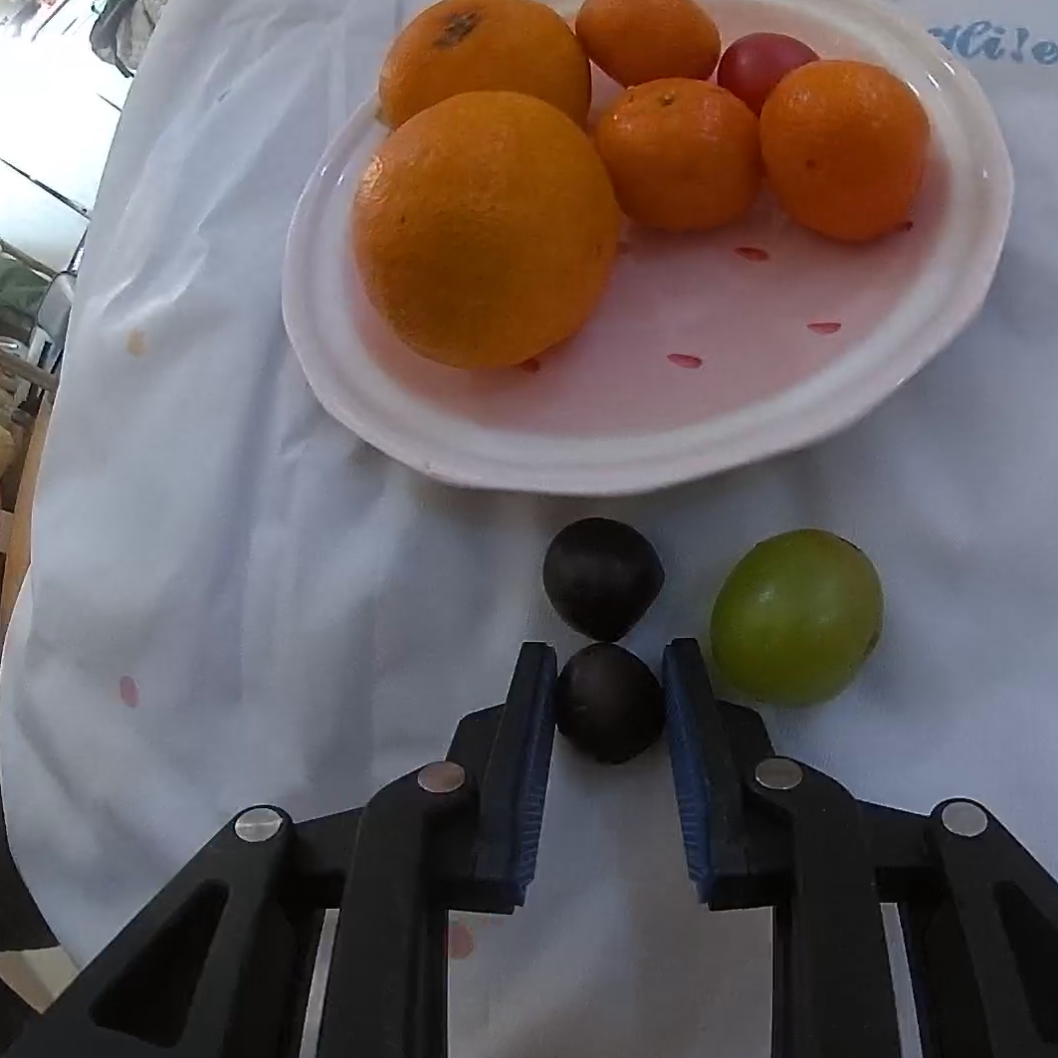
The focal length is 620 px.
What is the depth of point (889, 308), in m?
0.114
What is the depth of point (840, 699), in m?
0.107
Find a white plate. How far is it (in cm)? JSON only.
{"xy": [736, 344], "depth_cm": 13.5}
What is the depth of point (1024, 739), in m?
0.092
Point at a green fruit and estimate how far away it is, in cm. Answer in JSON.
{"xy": [796, 618], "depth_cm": 9.7}
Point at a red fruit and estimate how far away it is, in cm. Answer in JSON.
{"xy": [752, 66], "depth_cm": 13.1}
